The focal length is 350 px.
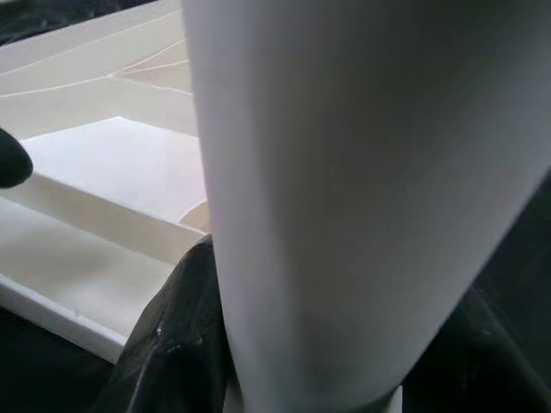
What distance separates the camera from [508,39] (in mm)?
42

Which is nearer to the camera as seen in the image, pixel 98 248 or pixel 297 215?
pixel 297 215

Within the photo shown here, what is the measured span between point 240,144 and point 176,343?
0.033m

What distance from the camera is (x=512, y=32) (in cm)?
4.2

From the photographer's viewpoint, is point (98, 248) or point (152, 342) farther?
point (98, 248)

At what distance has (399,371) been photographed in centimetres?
6.0

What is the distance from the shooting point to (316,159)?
0.170ft

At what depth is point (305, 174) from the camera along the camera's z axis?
2.10 inches

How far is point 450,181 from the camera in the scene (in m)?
0.051

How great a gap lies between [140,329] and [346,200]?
4.2cm

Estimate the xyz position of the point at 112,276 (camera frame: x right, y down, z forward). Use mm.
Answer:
(-78, 36, 165)

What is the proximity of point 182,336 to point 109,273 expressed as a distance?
0.421 ft

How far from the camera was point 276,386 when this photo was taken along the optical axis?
0.198ft

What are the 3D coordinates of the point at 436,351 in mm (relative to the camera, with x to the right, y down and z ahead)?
(27, 26, 59)

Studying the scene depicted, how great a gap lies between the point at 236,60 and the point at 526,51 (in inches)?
1.47

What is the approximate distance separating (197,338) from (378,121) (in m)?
0.044

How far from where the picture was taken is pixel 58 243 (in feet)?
0.589

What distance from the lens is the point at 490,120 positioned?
0.047 meters

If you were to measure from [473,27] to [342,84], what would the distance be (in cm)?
1.6

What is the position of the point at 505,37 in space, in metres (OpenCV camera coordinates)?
(0.028, -0.020, 0.042)
